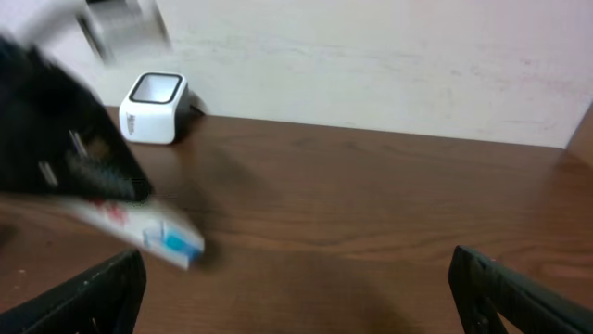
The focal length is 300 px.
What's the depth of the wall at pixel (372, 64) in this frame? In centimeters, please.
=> 54.1
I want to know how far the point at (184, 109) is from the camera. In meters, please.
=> 0.525
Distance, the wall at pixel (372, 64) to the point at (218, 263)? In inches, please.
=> 17.0
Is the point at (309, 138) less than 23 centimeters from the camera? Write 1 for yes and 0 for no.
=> 0
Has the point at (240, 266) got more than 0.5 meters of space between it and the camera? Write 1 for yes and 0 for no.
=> 0
